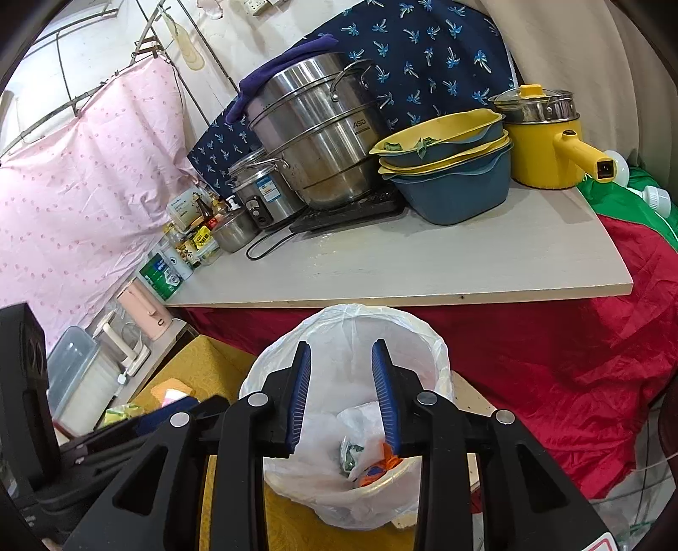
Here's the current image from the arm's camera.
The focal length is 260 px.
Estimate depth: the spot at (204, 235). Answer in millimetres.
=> 1087 millimetres.
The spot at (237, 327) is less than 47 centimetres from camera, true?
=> No.
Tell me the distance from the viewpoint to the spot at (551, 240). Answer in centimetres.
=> 25.0 centimetres.
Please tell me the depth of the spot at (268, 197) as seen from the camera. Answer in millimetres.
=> 747 millimetres.
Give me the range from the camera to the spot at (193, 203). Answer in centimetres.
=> 117.8 centimetres.
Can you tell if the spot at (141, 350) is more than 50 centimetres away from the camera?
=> Yes.
